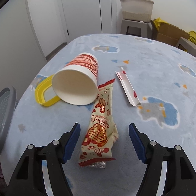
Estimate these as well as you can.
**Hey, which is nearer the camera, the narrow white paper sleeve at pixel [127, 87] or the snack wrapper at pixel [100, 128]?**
snack wrapper

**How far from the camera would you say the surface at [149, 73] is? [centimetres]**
18.6

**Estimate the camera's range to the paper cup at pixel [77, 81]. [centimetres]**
11.9

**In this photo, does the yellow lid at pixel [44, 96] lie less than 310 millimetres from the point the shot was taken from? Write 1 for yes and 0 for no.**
1

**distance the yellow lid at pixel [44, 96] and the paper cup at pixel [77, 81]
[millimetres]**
110

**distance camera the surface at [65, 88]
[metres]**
0.134

